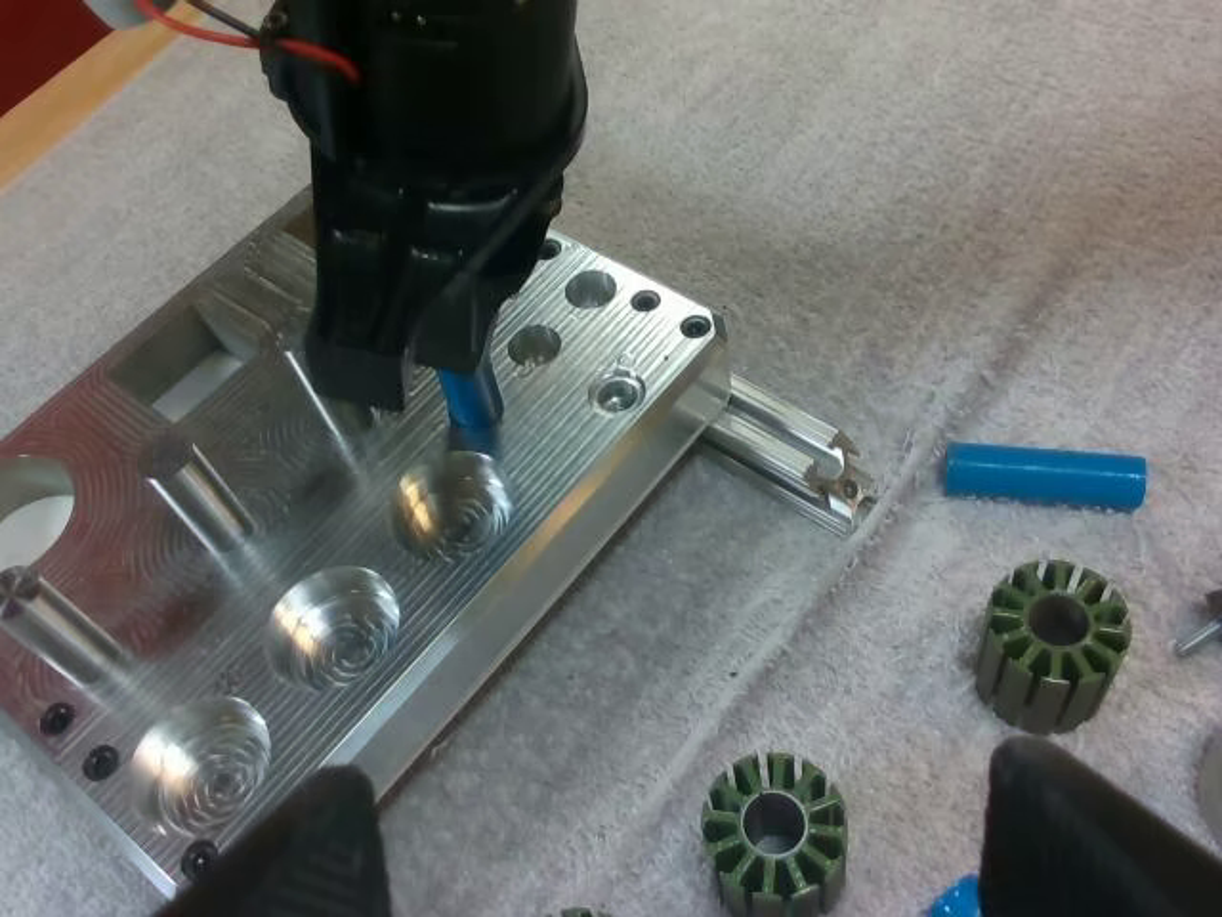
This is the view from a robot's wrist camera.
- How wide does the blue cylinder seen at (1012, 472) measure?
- About 0.7in across.
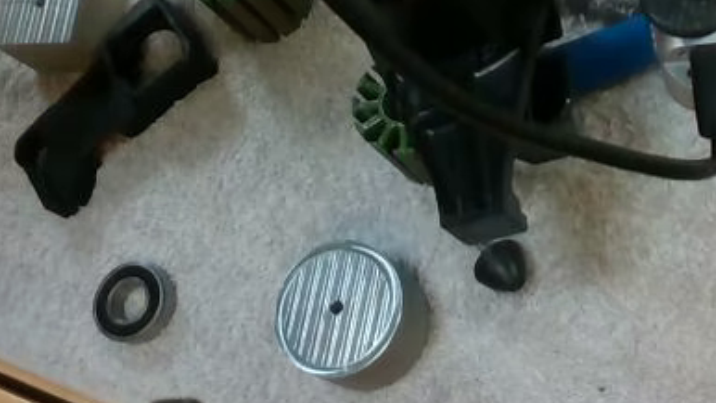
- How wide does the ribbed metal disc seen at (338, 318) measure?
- About 1.9in across.
